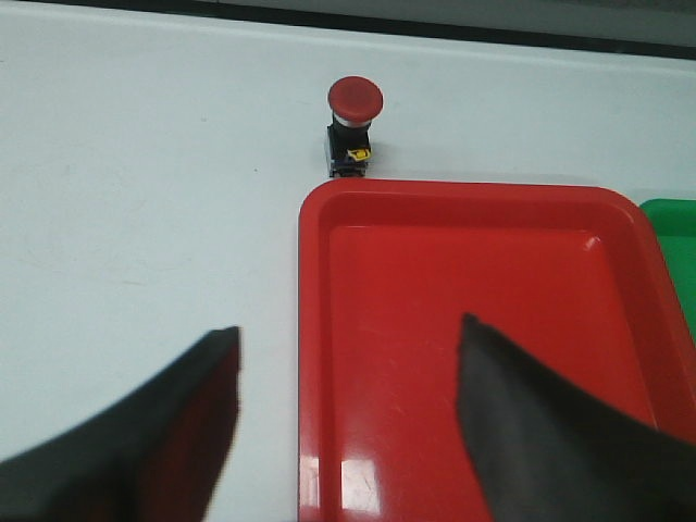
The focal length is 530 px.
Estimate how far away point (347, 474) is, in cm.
32.3
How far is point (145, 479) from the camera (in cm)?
6.9
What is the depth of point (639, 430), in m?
0.079
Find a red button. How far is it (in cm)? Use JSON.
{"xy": [356, 102], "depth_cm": 36.7}
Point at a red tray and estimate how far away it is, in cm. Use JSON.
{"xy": [557, 265], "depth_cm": 41.5}
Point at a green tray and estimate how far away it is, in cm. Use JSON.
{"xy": [672, 216], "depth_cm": 42.3}
